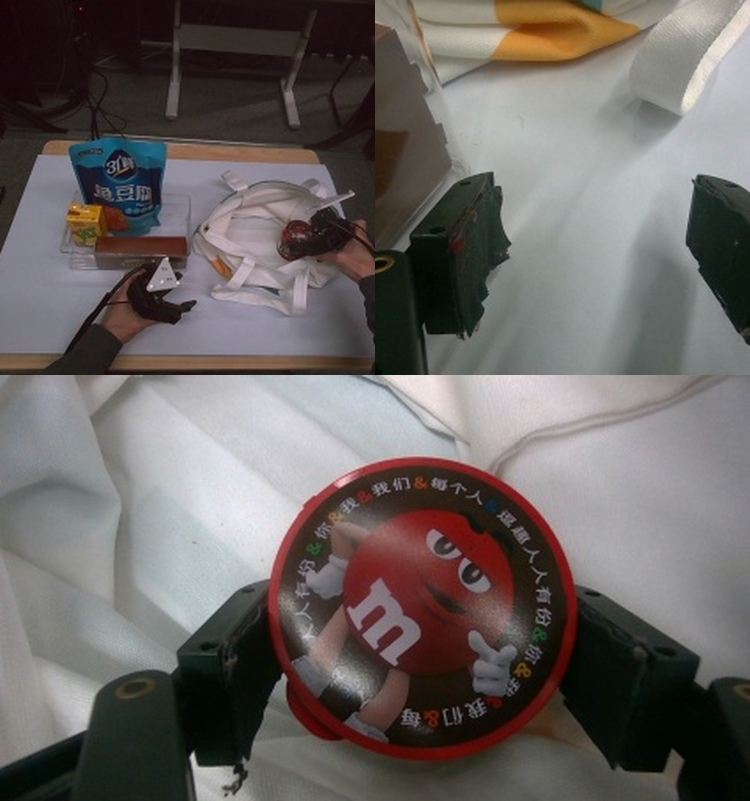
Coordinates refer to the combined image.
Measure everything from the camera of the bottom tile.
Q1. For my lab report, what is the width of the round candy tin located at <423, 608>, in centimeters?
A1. 6.5 centimeters

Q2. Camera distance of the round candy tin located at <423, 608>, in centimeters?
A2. I'd estimate 8.1 centimeters.

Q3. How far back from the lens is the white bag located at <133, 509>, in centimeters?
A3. I'd estimate 16.5 centimeters.

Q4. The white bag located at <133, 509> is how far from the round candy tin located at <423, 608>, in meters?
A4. ~0.147 meters

